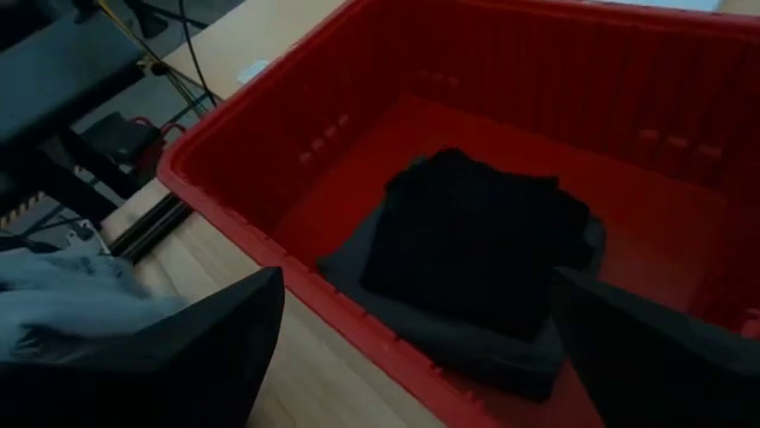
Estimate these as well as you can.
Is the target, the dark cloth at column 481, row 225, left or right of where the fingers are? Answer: right
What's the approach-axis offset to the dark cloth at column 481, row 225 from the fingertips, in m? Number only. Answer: 0.331
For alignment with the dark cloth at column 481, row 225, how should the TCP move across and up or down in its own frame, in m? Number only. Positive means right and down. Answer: (0.104, 0.115)
